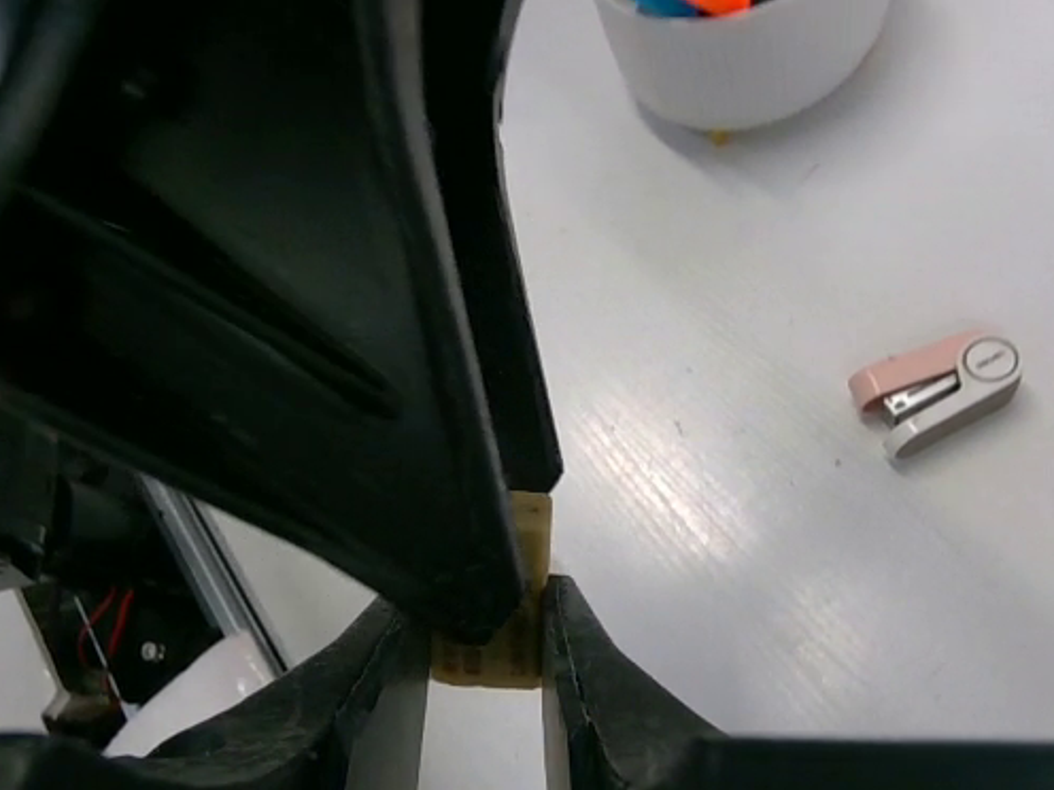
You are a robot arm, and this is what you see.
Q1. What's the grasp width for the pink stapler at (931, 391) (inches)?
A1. About 1.5 in.

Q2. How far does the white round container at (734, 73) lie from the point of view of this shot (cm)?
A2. It's 39.7 cm away.

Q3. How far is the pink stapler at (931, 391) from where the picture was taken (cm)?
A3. Approximately 36.1 cm.

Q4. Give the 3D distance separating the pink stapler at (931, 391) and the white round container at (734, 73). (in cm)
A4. Looks like 17.9 cm.

